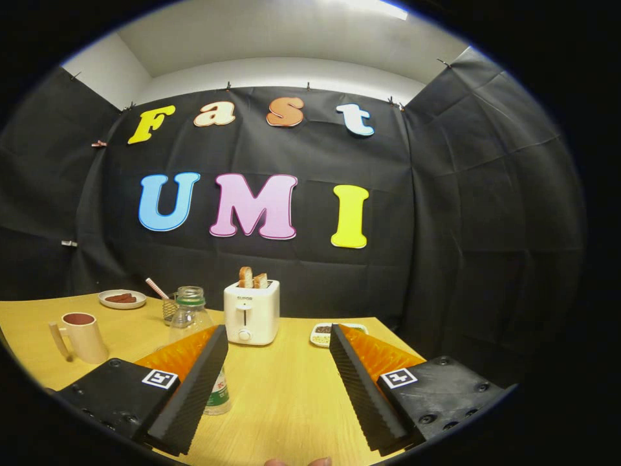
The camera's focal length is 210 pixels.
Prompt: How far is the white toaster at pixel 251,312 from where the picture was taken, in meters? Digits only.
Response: 0.430

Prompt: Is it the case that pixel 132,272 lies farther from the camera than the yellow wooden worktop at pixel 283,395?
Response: yep

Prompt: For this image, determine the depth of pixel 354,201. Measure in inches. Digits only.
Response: 35.2

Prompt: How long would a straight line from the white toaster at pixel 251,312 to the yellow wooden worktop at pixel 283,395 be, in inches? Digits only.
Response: 9.0

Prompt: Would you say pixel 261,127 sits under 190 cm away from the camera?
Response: yep

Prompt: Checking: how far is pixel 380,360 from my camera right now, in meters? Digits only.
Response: 0.086

